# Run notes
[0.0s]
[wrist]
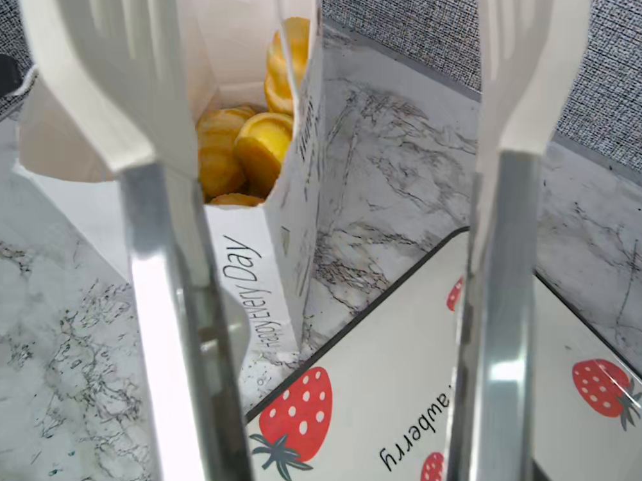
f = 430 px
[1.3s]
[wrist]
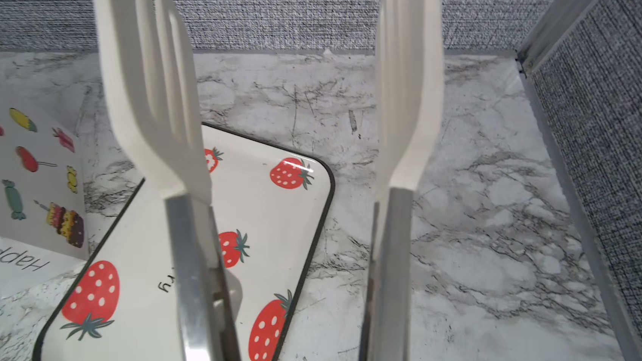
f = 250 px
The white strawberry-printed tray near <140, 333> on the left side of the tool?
Yep
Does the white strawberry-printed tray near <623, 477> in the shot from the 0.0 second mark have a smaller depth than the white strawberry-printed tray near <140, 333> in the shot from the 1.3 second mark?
Nope
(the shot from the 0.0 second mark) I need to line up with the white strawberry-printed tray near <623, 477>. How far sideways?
Right 9.4 inches
